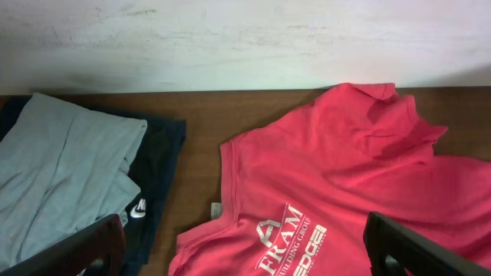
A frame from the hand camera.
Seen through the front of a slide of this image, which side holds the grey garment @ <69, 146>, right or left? left
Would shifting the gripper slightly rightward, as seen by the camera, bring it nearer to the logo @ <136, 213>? no
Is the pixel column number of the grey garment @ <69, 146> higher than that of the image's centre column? no
